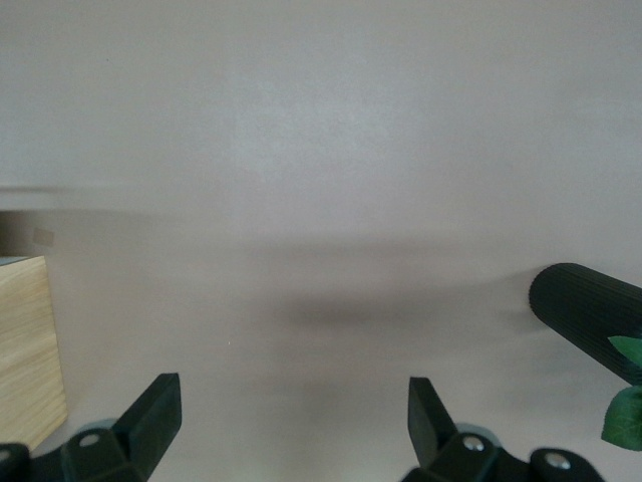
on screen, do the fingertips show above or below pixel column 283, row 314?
below
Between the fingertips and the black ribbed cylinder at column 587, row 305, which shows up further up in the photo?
the black ribbed cylinder at column 587, row 305
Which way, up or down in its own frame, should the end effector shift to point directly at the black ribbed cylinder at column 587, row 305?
down
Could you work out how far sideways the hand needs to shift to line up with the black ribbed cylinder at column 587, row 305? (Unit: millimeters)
right: 317 mm
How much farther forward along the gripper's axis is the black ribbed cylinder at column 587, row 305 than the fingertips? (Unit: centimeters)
27.2 cm
